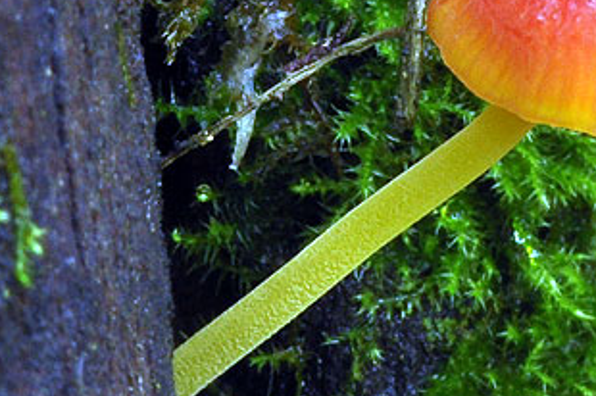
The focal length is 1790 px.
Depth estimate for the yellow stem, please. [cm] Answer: 5.5
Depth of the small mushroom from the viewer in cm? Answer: 5.2
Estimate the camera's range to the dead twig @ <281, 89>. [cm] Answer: 5.6
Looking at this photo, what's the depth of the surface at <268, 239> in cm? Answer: 5.7
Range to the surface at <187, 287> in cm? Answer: 5.8
